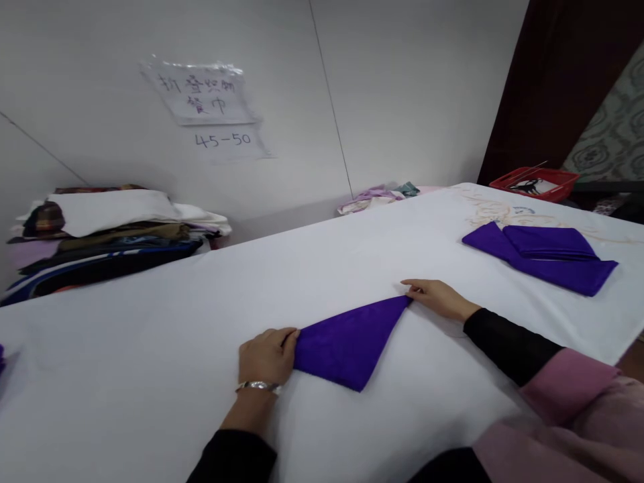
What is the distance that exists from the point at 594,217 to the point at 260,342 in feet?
3.42

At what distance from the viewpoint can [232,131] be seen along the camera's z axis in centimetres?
96.0

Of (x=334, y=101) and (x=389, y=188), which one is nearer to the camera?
(x=334, y=101)

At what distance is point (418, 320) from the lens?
366mm

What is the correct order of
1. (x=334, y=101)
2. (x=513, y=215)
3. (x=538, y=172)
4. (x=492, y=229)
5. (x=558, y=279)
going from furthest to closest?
(x=538, y=172) → (x=334, y=101) → (x=513, y=215) → (x=492, y=229) → (x=558, y=279)

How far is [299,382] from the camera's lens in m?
0.34

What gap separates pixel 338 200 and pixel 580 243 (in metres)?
1.17

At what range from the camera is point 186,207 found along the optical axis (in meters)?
0.98

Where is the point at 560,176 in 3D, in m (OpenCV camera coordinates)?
(1.563, -0.576, 1.036)

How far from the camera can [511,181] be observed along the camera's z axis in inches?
51.76

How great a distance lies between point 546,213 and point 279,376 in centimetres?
96.6

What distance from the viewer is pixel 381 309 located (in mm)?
395

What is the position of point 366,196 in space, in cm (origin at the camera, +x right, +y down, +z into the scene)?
(29.6, -39.0, 133.2)

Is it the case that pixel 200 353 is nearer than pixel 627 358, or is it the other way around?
pixel 627 358

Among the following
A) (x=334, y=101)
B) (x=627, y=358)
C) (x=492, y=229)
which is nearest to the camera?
(x=627, y=358)

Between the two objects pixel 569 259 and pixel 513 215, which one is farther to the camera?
pixel 513 215

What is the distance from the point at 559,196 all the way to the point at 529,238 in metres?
1.31

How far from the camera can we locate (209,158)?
38.65 inches

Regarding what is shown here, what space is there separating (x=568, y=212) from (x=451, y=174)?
1.13 m

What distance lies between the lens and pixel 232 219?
1.21 meters

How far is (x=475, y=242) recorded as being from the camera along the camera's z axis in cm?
50.4

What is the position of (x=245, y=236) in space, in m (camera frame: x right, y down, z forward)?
(-0.404, -0.036, 1.321)

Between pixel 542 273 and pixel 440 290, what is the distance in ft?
0.91
